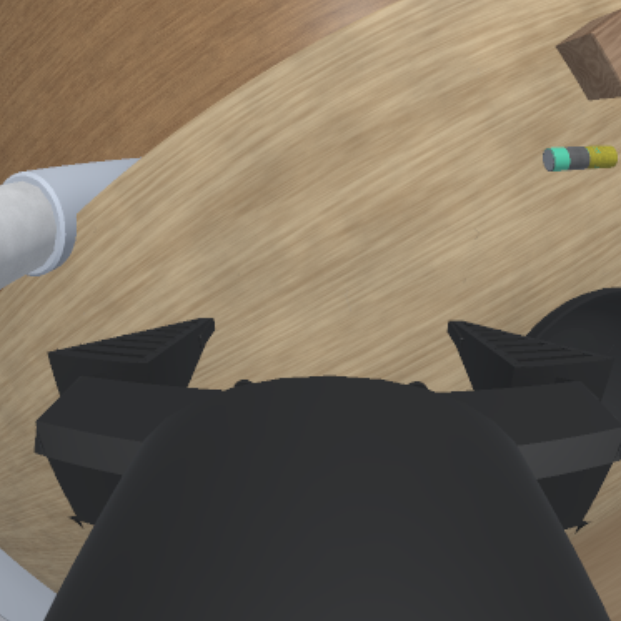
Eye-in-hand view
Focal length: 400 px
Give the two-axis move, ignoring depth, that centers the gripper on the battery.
Right 19 cm, up 7 cm
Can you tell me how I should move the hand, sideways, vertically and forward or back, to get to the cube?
Right 19 cm, up 14 cm, forward 11 cm
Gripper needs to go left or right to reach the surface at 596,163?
Right
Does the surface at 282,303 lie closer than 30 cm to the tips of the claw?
Yep
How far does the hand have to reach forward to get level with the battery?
14 cm
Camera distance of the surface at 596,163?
25 cm
